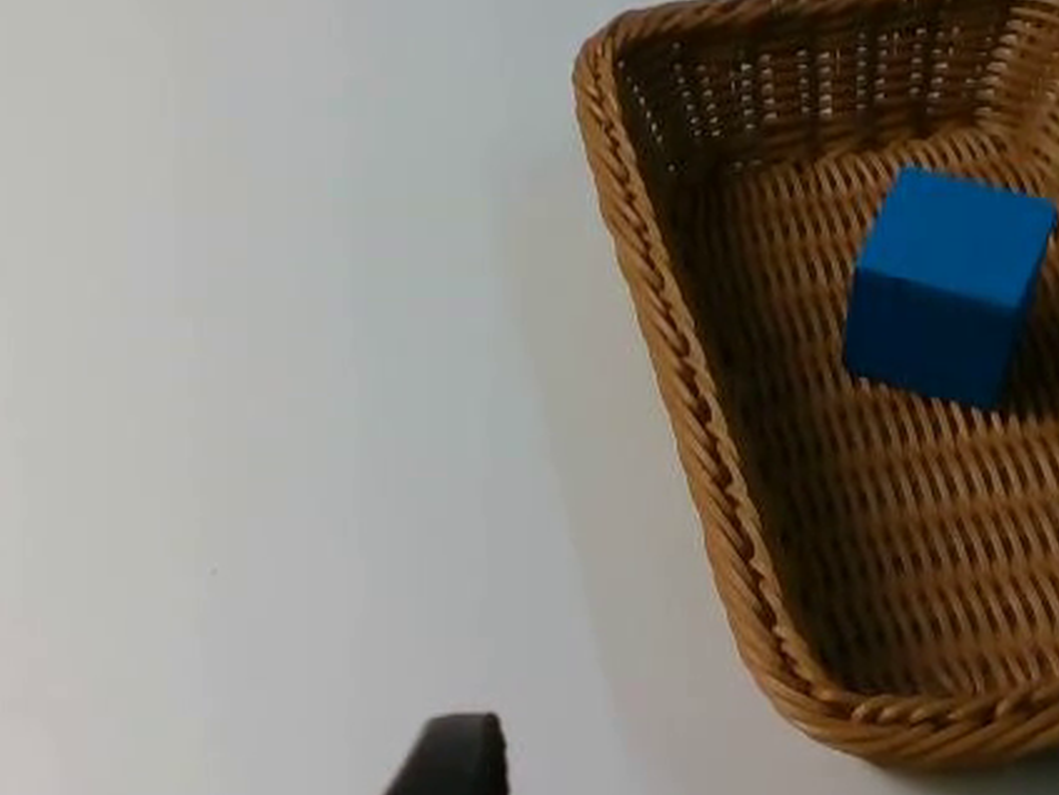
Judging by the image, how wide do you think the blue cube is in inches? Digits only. 2.1
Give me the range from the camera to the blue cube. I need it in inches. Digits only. 18.5
